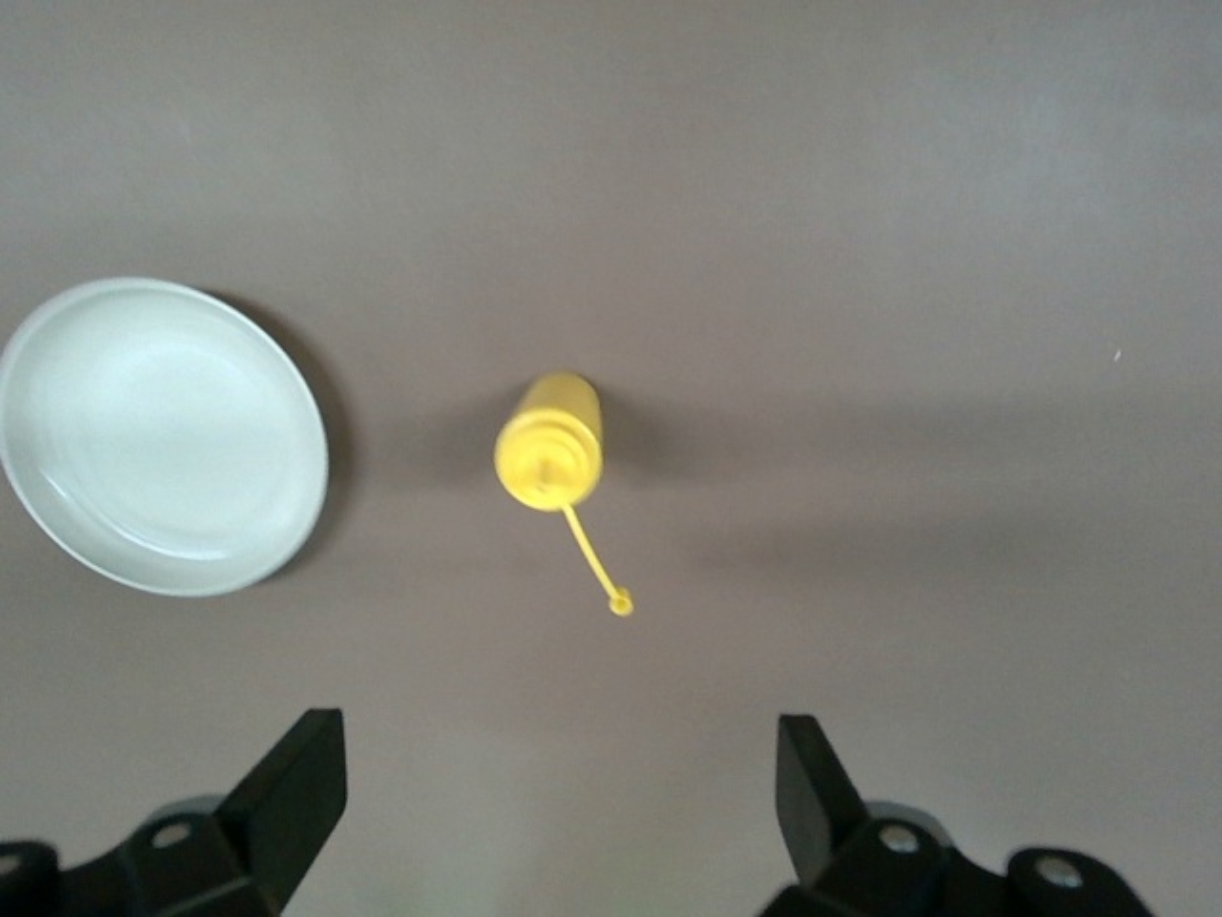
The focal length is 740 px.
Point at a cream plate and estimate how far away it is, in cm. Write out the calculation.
Location: (163, 444)
Opposite edges: (163, 283), (163, 593)
Size in the image = 593 - 283 = 310 px
Physical size ≈ 19.6 cm
Depth = focal length · physical size / size in the image = 740 · 19.6 / 310 = 46.8 cm
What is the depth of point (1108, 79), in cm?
42.2
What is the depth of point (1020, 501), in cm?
49.0
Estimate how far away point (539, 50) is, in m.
0.414
